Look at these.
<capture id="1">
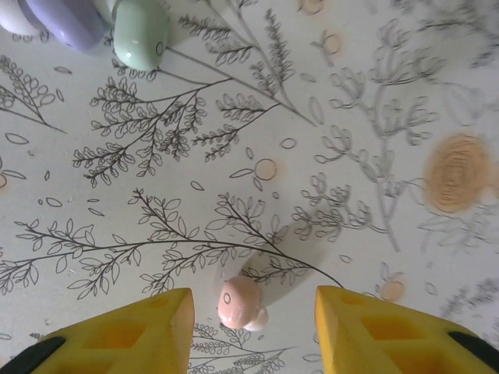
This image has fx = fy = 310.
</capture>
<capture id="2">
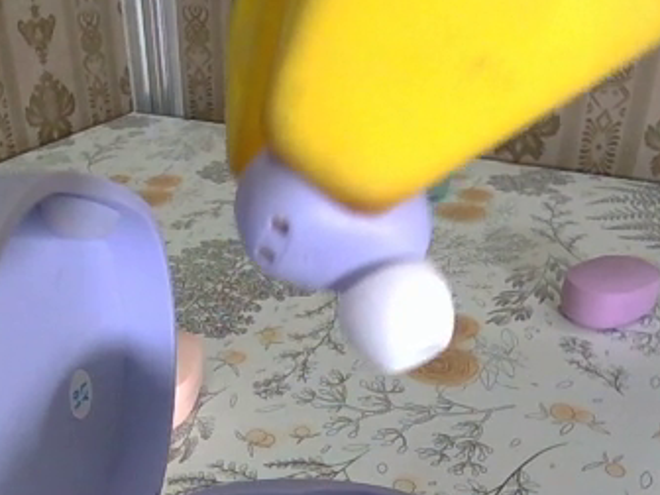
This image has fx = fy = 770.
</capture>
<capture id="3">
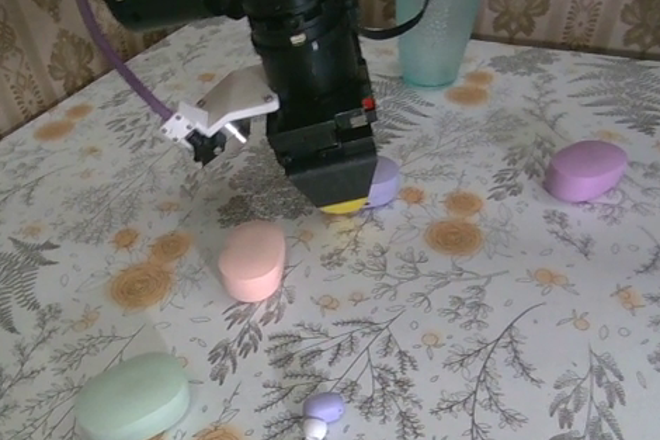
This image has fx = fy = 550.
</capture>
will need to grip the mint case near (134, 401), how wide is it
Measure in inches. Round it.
2
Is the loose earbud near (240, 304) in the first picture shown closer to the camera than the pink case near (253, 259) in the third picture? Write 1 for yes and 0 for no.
1
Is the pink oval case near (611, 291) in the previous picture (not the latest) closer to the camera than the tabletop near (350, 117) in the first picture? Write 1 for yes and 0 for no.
0
